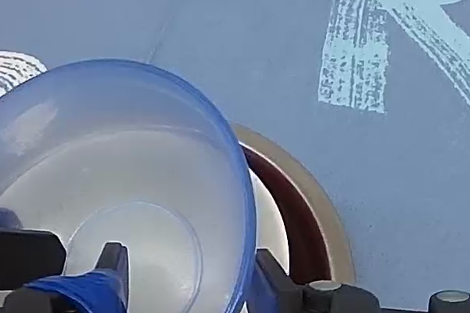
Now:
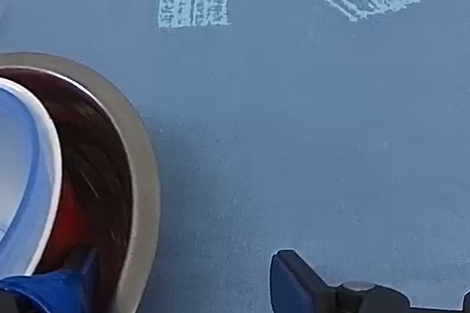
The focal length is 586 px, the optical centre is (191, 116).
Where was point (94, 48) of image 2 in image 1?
[254, 108]
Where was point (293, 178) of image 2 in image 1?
[435, 275]
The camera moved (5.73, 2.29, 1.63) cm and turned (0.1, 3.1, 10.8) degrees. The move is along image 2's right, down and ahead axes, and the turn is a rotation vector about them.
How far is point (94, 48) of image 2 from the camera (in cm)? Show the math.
In image 1: (254, 108)
Lens distortion: small
With the camera's turn undone = (254, 108) rotated by (-0.1, -3.1, -10.8) degrees = (220, 100)
Shift in x = 220 - 94 = 126 px
Pixels from centre = 220 - 191 = 29 px
Depth = (focal length * move right - pixels from centre * move ahead) / shift = (586 * 5.73 - 29 * 1.63) / 126 = (3357.78 - 47.27) / 126 = 3310.51 / 126 = 26.3 cm
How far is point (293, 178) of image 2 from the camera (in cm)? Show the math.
In image 1: (435, 275)
Lens distortion: too large to triangulate
Depth by eye: about 19.1 cm
